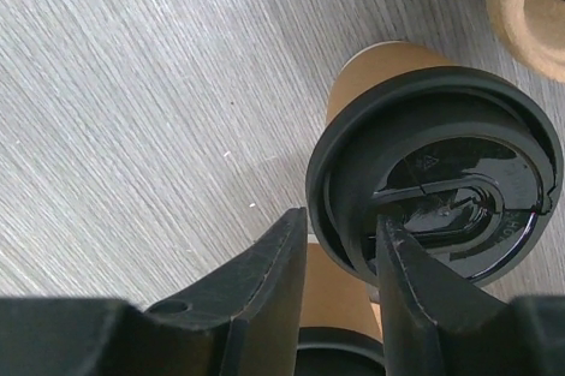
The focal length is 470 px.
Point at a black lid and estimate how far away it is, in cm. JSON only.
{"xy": [446, 150], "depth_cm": 14.0}
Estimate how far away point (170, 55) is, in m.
0.220
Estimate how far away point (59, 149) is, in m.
0.237
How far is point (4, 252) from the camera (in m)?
0.264
